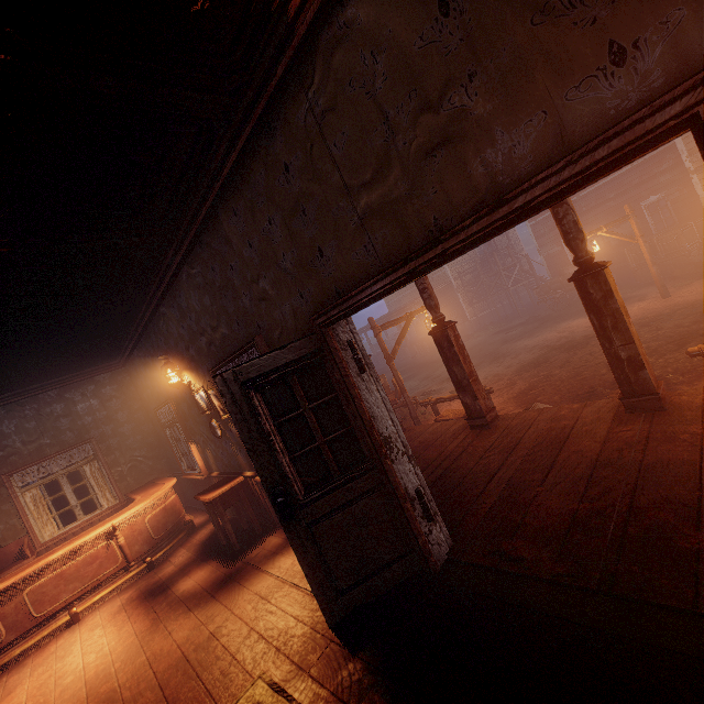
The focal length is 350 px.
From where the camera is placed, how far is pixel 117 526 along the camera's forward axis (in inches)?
217

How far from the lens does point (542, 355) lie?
11.6 metres

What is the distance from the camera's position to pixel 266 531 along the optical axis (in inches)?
201

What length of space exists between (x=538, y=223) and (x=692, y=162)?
8.60 meters

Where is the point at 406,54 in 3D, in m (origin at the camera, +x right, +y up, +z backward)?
(0.28, 1.53, -1.81)

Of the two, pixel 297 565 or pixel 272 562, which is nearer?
pixel 297 565

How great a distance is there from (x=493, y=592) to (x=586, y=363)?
8.44 meters

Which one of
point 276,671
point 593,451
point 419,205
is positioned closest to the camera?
point 419,205

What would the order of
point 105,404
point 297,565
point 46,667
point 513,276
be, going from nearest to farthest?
1. point 297,565
2. point 46,667
3. point 105,404
4. point 513,276

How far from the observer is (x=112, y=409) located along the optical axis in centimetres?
829

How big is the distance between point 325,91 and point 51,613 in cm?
713

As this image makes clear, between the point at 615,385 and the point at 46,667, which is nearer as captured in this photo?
the point at 46,667

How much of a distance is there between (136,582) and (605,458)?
6.58 meters

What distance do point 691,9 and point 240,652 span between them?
4573 mm

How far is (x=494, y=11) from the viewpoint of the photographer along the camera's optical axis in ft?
4.94

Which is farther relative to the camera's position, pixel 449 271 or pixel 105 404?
pixel 449 271

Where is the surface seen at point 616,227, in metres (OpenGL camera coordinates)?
(12.92, 6.10, -17.19)

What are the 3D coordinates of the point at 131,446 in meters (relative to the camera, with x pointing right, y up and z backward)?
(-5.22, -2.23, -8.33)

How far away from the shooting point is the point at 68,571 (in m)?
5.09

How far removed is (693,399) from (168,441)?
875 cm

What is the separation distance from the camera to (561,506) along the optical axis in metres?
2.96

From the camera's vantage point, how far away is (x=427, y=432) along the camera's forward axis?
242 inches

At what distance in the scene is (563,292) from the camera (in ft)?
59.1
